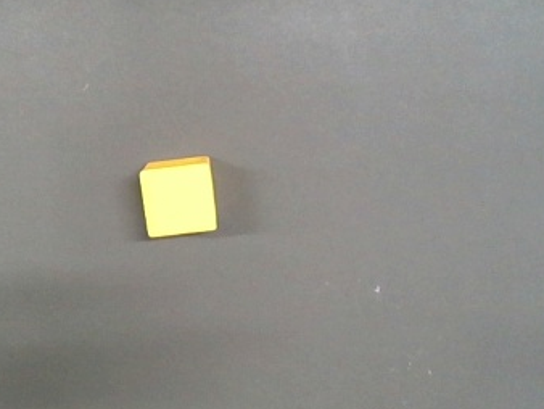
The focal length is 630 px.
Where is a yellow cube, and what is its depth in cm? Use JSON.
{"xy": [177, 187], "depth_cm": 44.7}
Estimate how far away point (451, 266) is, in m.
0.509
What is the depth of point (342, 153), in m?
0.493
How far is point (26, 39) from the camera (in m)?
0.479
